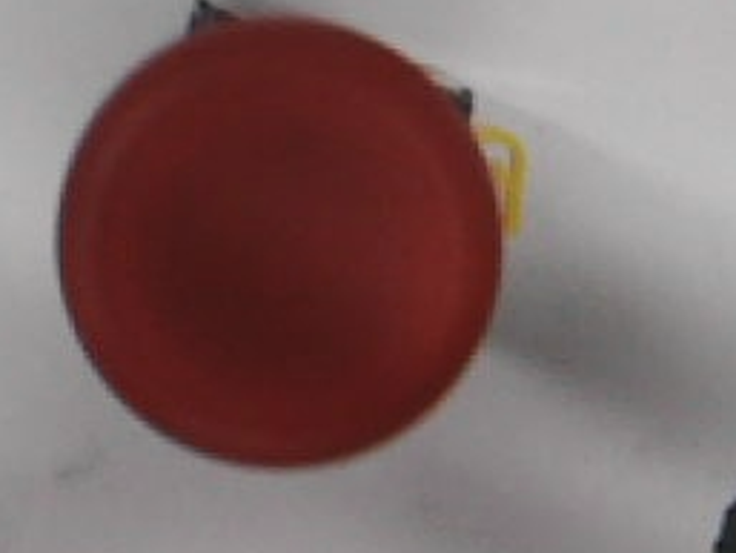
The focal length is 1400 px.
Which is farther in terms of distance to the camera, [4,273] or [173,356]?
[4,273]

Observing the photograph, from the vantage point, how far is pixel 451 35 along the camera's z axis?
0.19m

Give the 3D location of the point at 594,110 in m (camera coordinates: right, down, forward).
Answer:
(0.032, -0.023, 0.196)

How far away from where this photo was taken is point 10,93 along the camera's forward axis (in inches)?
7.50

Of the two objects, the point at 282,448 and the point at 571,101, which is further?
the point at 571,101

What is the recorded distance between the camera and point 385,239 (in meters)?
0.12

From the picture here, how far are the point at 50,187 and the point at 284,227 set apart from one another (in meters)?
0.08

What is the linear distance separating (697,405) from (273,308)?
104mm

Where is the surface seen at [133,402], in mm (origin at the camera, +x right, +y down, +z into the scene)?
(-21, 11, 123)

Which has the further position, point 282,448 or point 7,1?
point 7,1

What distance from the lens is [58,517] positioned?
204 mm

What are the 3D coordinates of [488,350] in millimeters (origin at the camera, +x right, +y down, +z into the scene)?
(17, 11, 202)

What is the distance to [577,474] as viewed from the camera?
0.678 ft

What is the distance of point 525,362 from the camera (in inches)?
7.99

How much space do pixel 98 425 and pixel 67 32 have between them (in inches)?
2.20

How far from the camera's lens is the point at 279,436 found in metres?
0.12

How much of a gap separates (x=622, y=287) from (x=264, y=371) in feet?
0.30

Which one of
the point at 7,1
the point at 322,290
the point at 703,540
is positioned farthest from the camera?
the point at 703,540

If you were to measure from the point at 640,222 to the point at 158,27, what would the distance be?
73 mm

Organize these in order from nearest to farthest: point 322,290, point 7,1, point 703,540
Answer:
point 322,290 < point 7,1 < point 703,540

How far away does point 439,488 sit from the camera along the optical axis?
0.21 m

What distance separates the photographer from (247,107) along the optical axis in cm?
11.6
